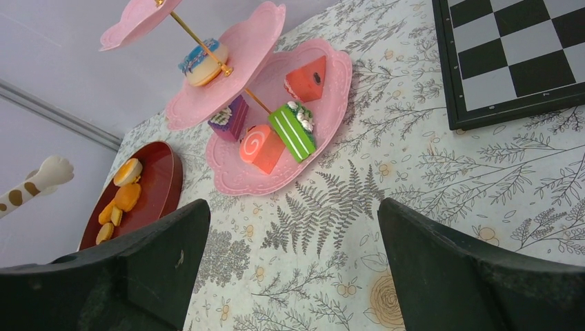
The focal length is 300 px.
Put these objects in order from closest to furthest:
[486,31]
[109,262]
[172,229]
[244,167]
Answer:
1. [109,262]
2. [172,229]
3. [486,31]
4. [244,167]

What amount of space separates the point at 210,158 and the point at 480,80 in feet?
1.222

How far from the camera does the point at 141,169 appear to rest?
64.0 centimetres

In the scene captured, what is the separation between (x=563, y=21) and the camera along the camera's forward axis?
0.795 ft

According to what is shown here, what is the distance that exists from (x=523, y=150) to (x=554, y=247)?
0.254 ft

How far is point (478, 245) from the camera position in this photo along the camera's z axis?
3.40 inches

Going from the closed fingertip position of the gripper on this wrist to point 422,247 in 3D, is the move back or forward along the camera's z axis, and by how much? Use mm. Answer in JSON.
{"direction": "back", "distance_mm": 51}

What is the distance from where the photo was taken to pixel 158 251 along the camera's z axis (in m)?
0.095

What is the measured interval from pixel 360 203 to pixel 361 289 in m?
0.081

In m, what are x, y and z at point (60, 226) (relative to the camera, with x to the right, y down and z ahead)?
(-0.570, 0.140, 0.716)

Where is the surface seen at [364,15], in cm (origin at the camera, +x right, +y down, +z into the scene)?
(10.2, -22.7, 43.8)

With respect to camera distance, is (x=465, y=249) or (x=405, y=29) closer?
(x=465, y=249)

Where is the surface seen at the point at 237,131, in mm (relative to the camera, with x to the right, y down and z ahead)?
(-92, -60, 474)

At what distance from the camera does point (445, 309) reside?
84 millimetres

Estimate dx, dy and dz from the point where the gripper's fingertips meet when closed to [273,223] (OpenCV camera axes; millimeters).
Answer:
(-25, 48, 209)

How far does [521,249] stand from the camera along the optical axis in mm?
208

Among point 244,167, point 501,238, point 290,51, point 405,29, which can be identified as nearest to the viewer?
point 501,238

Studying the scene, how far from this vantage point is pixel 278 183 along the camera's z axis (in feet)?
1.182

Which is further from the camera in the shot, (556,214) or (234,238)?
(234,238)

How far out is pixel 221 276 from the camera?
37.0cm

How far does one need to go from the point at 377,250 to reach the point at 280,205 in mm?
135

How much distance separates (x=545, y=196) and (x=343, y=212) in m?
0.164

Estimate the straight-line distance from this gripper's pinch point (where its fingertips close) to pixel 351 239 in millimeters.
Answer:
159

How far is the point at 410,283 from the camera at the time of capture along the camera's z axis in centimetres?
11.0

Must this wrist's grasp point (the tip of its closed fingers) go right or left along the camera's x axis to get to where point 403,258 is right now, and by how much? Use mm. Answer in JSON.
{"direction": "right", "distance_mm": 43}

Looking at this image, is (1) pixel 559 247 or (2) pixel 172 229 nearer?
(2) pixel 172 229

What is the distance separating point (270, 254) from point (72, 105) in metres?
0.731
